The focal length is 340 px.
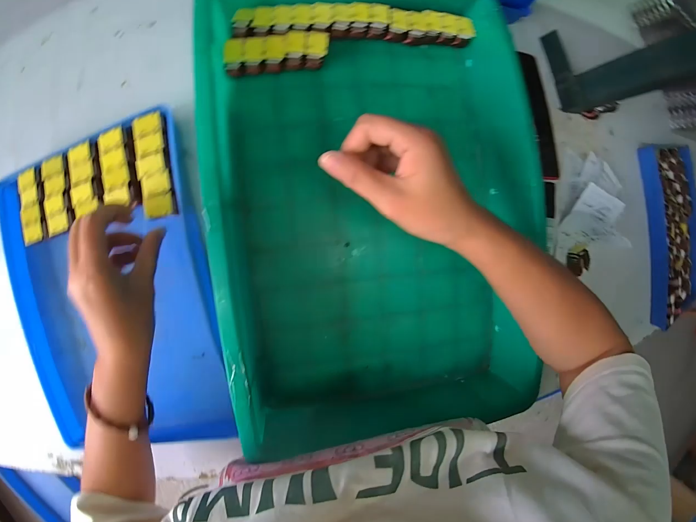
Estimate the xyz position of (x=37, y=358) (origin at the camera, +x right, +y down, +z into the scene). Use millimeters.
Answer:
(-324, 100, 237)

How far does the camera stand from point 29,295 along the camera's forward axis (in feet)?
0.810

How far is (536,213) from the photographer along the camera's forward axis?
0.276 m

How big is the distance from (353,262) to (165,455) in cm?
31.3

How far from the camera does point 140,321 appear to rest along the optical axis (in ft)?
0.703

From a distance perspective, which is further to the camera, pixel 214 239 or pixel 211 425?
pixel 211 425

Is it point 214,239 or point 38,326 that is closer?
point 214,239

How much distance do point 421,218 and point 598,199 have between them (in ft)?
0.933

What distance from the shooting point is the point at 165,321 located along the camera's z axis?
29.6 centimetres

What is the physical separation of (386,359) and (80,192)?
1.120 feet

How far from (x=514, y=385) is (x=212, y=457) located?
345 mm

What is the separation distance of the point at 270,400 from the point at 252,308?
96 millimetres

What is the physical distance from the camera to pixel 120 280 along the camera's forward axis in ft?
0.672

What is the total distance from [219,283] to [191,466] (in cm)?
25.7

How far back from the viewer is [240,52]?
0.837 feet

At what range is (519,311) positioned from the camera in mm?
255

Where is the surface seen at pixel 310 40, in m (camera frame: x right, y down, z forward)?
(-0.028, -0.203, 0.265)

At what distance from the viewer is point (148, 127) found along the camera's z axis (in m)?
0.242

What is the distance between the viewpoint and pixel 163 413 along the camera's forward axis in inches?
11.80

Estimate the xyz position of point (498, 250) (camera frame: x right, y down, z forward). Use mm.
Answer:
(108, -8, 228)
